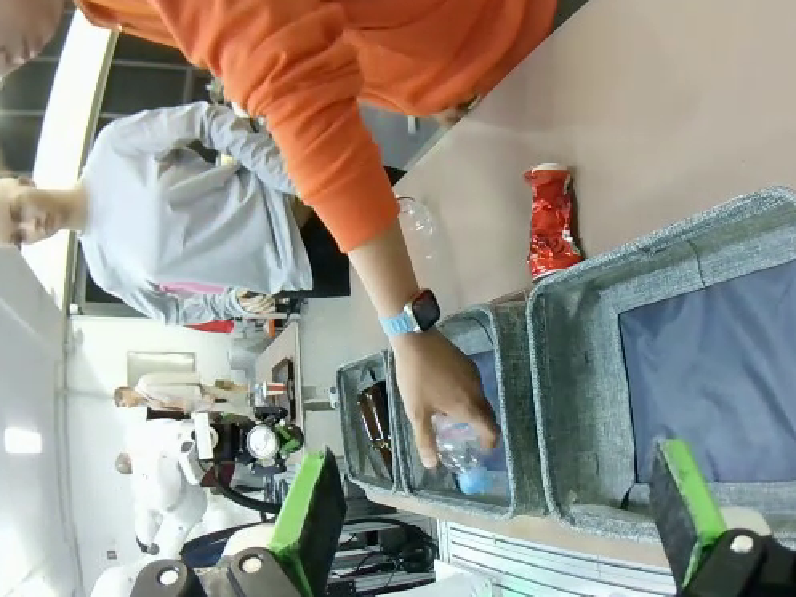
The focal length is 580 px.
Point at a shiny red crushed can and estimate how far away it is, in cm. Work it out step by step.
Position in the image: (553, 245)
Opposite edges: (532, 223), (574, 217)
Apparent span = √((574 − 532)² + (223 − 217)²) = 42 px
Real span ≈ 4.6 cm
Depth = focal length × real span ÷ apparent span = 580 × 4.6 ÷ 42 = 63.5 cm
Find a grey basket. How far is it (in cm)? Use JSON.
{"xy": [759, 231], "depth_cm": 38.9}
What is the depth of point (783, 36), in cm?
38.0
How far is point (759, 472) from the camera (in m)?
0.392
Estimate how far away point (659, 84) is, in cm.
50.2
